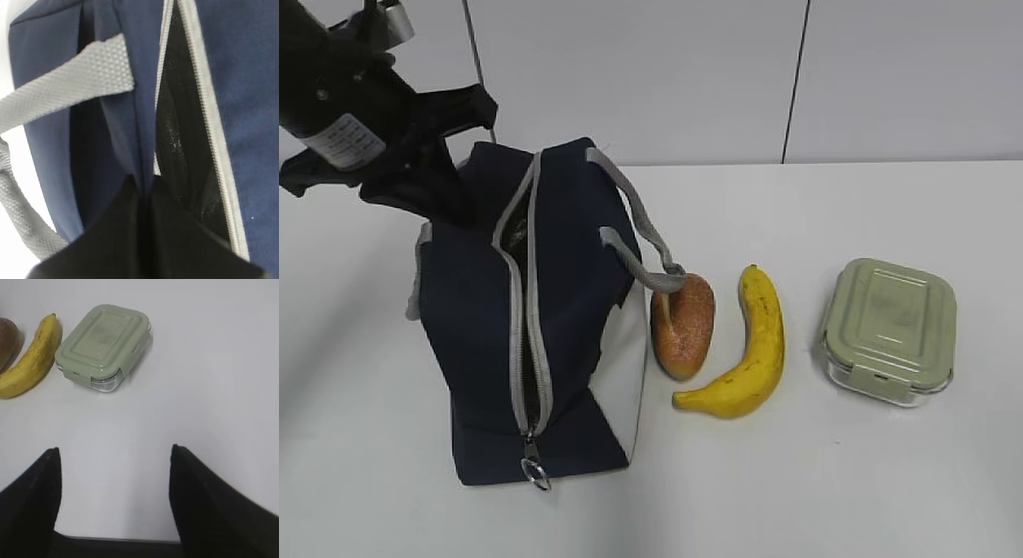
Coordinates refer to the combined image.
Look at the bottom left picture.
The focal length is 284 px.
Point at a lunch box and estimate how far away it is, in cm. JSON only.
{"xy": [103, 337], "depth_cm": 40.6}
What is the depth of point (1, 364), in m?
0.454
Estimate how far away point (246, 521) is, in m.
0.069
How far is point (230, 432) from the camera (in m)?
0.362
